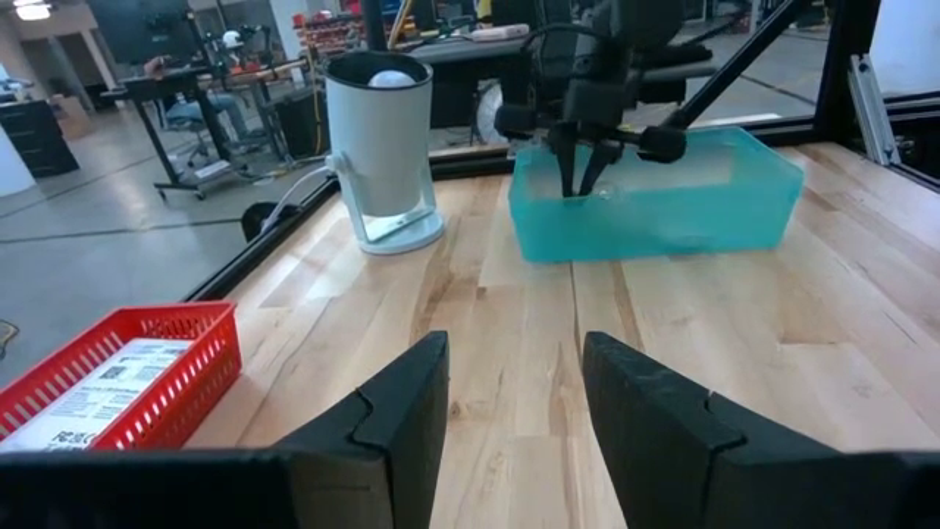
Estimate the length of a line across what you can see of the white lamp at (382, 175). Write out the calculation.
Actual size ≈ 26.1 cm
Edges: (373, 52), (389, 253)
Apparent size = √((389 - 373)² + (253 - 52)²) = 202 px
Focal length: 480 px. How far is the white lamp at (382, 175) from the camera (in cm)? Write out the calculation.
Depth = focal length · actual size / apparent size = 480 · 26.1 / 202 = 62.0 cm
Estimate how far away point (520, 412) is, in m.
0.38
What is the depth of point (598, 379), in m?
0.10
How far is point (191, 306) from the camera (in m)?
0.46
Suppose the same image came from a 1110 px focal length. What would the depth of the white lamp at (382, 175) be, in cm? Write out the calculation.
Depth = focal length · actual size / apparent size = 1110 · 26.1 / 202 = 143.4 cm
